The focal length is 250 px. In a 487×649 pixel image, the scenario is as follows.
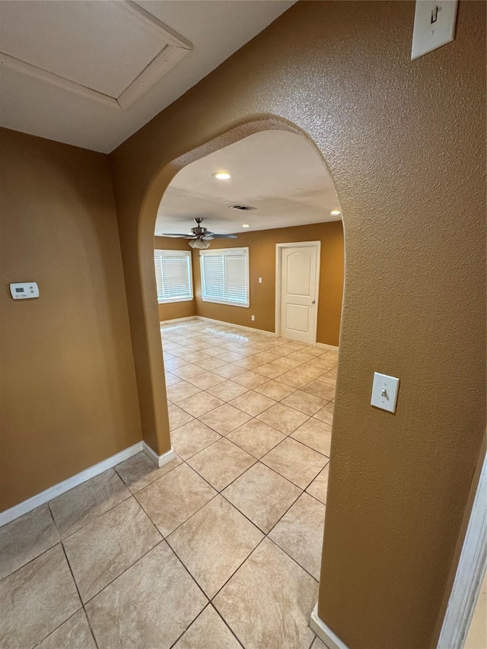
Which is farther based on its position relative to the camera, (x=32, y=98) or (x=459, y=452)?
(x=32, y=98)

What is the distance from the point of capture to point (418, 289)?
0.65 meters

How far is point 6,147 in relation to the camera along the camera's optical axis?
136 cm

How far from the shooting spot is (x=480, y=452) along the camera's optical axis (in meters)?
0.61

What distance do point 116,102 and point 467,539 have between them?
2.07 meters

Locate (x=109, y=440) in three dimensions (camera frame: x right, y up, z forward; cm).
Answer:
(-108, -93, 200)

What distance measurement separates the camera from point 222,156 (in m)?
1.69

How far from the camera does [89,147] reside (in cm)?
162

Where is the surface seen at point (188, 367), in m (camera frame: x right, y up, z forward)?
(-0.90, -0.70, 4.07)

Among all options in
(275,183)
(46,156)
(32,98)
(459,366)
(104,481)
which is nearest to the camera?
(459,366)

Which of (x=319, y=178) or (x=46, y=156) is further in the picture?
(x=319, y=178)

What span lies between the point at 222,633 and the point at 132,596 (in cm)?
47

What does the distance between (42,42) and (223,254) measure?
544 centimetres

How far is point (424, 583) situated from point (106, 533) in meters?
1.65

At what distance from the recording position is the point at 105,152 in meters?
1.69

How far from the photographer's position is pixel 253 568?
133 cm

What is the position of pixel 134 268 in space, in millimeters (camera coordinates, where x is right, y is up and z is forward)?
(-764, 389, 1744)

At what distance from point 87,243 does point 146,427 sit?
1.50m

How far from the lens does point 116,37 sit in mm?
847

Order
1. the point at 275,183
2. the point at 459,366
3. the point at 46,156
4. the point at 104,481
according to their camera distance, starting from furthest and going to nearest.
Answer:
the point at 275,183 > the point at 104,481 > the point at 46,156 > the point at 459,366

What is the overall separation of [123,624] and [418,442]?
4.96 ft

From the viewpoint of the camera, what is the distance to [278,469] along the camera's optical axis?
2.00 metres

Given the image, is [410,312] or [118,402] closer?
[410,312]
